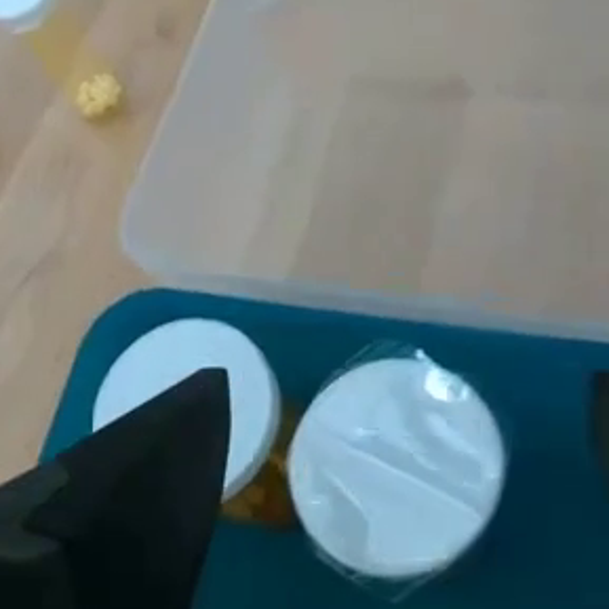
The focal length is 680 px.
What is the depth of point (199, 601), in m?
0.20
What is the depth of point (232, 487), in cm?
14.7
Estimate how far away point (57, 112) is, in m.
0.31
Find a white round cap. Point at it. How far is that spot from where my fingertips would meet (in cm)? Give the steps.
Where the fingertips would meet: at (414, 401), depth: about 11.0 cm
White round cap: at (399, 447), depth: about 14.1 cm
Ahead = object depth - fingertip depth = 14.1 - 11.0 = 3.1 cm
Right of the fingertips: about 0.0 cm
Down from the fingertips: about 1.5 cm
Distance = sqrt(ahead^2 + right^2 + down^2) = sqrt(3.1^2 + 0.0^2 + 1.5^2) = 3.4 cm
